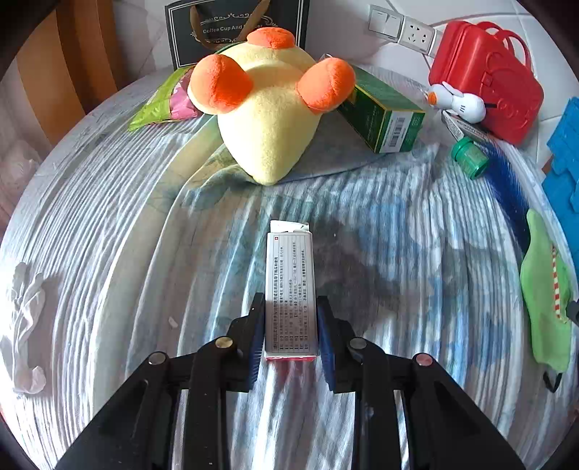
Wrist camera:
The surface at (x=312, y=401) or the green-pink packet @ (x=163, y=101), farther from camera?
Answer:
green-pink packet @ (x=163, y=101)
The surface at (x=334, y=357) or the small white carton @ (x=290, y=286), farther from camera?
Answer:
small white carton @ (x=290, y=286)
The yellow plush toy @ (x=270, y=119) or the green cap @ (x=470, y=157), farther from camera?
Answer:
green cap
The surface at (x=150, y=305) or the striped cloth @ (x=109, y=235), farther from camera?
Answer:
striped cloth @ (x=109, y=235)
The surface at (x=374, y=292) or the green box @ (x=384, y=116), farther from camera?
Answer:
green box @ (x=384, y=116)
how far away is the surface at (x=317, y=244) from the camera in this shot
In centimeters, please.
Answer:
14
